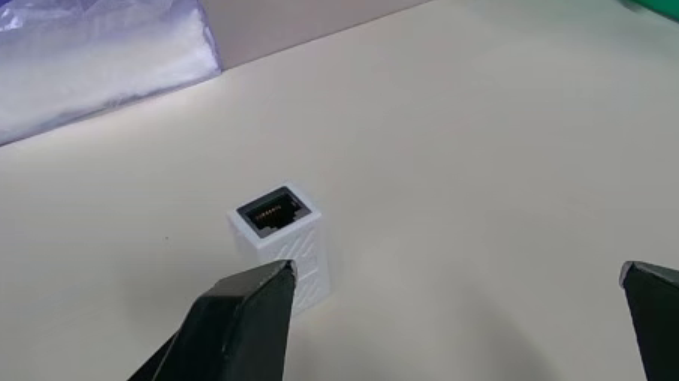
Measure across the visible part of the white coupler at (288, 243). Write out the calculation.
True size ~ 3.3 cm
Opposite edges: (254, 200), (328, 292)
Size in the image = sqrt((328 - 254)**2 + (292 - 200)**2) = 118 px
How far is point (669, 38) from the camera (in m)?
0.276
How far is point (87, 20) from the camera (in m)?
0.202
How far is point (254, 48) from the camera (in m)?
0.257
